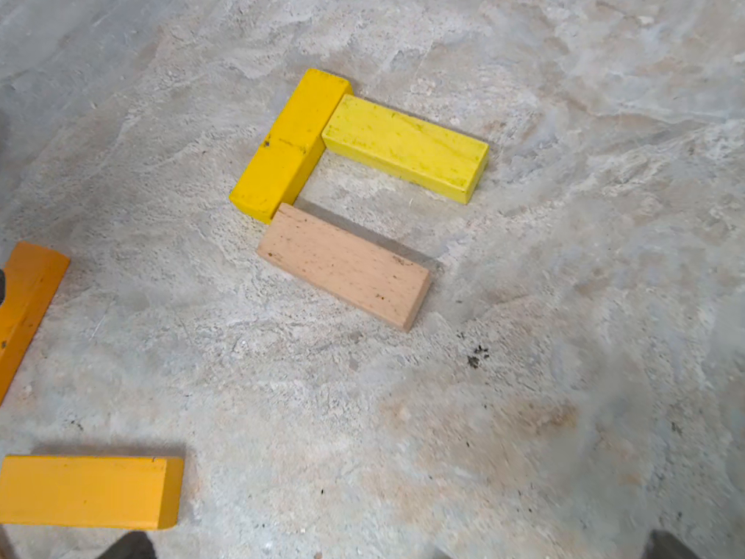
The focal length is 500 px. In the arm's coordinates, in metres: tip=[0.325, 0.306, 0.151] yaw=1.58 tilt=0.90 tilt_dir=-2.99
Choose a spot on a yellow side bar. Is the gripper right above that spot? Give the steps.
Yellow side bar: pixel (398, 144)
Where the gripper would land: (446, 528)
Error right in the picture ≈ -0.018 m
Error up in the picture ≈ 0.177 m
Picture right, in the arm's axes = (cos(yaw), sin(yaw)) = (cos(1.58), sin(1.58)) = (-0.009, 1.000)
Picture up, in the arm's axes = (-sin(yaw), cos(yaw)) = (-1.000, -0.009)
Move = error right × picture right + error up × picture up = -0.018 × (-0.009, 1.000) + 0.177 × (-1.000, -0.009) = (-0.177, -0.020) m
Target = tip + move = (0.325, 0.306) + (-0.177, -0.020) = (0.148, 0.286) m
Length of the move = √((-0.177)² + (-0.020)²) = 0.178 m
Lined up (within 0.02 m)? 0.178 ≥ 0.02, so no
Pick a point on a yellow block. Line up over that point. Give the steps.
Yellow block: pixel (290, 150)
Where the gripper would land: (446, 528)
Error right in the picture ≈ -0.081 m
Error up in the picture ≈ 0.181 m
Picture right, in the arm's axes = (cos(yaw), sin(yaw)) = (cos(1.58), sin(1.58)) = (-0.009, 1.000)
Picture up, in the arm's axes = (-sin(yaw), cos(yaw)) = (-1.000, -0.009)
Move = error right × picture right + error up × picture up = -0.081 × (-0.009, 1.000) + 0.181 × (-1.000, -0.009) = (-0.180, -0.083) m
Target = tip + move = (0.325, 0.306) + (-0.180, -0.083) = (0.145, 0.223) m
Length of the move = √((-0.180)² + (-0.083)²) = 0.198 m
Lined up already (within 0.02 m)? 0.198 ≥ 0.02, so no
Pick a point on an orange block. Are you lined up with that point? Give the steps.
Orange block: pixel (1, 334)
Where the gripper would land: (446, 528)
Error right in the picture ≈ -0.246 m
Error up in the picture ≈ 0.088 m
Picture right, in the arm's axes = (cos(yaw), sin(yaw)) = (cos(1.58), sin(1.58)) = (-0.009, 1.000)
Picture up, in the arm's axes = (-sin(yaw), cos(yaw)) = (-1.000, -0.009)
Move = error right × picture right + error up × picture up = -0.246 × (-0.009, 1.000) + 0.088 × (-1.000, -0.009) = (-0.086, -0.247) m
Target = tip + move = (0.325, 0.306) + (-0.086, -0.247) = (0.239, 0.059) m
Length of the move = √((-0.086)² + (-0.247)²) = 0.262 m
Lined up (within 0.02 m)? 0.262 ≥ 0.02, so no
